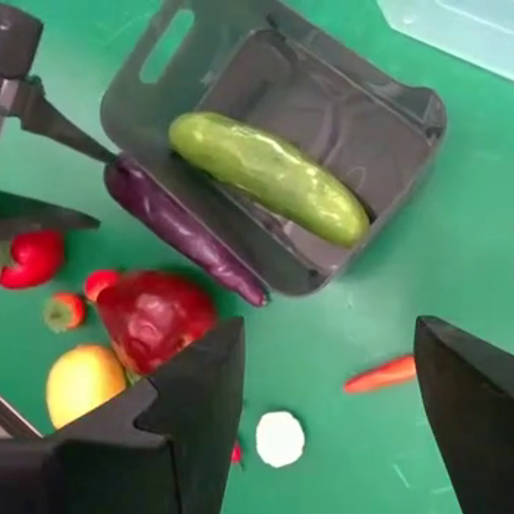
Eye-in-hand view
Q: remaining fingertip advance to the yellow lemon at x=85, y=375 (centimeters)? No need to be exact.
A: 21 centimeters
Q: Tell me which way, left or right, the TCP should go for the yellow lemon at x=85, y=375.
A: Left
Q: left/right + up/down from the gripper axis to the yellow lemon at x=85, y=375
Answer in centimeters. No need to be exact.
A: 17 centimeters to the left / 15 centimeters down
